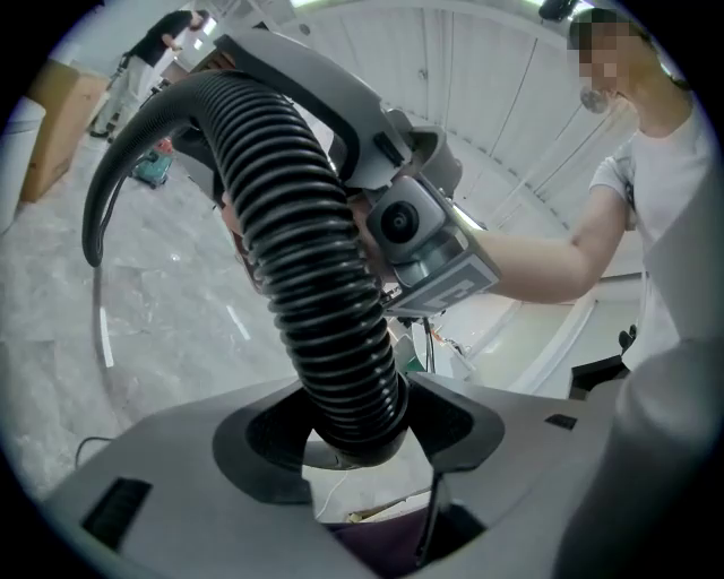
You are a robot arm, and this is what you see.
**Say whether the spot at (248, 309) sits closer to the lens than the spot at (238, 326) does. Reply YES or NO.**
NO

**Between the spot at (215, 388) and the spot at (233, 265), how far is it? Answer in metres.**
My estimate is 1.06 m.

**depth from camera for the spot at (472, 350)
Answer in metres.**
It's about 3.10 m away.

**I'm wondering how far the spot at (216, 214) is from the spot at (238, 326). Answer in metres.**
Roughly 1.54 m.

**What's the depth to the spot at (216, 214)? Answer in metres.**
1.49 m, roughly.

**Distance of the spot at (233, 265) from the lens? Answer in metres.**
1.24 m.

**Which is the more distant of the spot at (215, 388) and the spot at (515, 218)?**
That's the spot at (515, 218).

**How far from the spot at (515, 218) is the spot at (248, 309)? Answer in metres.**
The distance is about 3.53 m.

